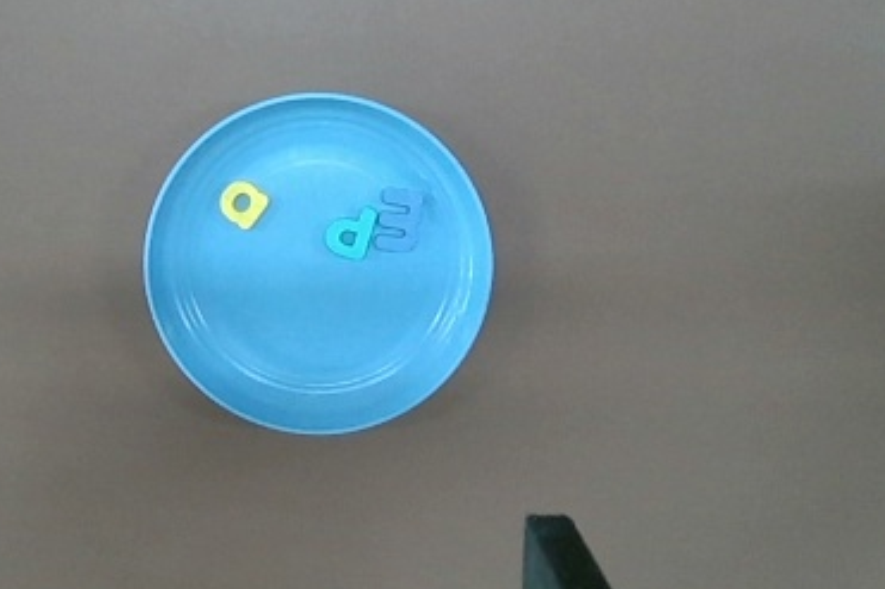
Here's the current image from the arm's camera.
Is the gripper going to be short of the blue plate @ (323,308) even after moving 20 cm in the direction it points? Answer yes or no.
Yes.
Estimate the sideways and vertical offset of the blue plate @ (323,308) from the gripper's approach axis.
Right: 1.6 cm and down: 4.3 cm.
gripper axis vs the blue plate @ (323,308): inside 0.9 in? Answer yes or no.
No.
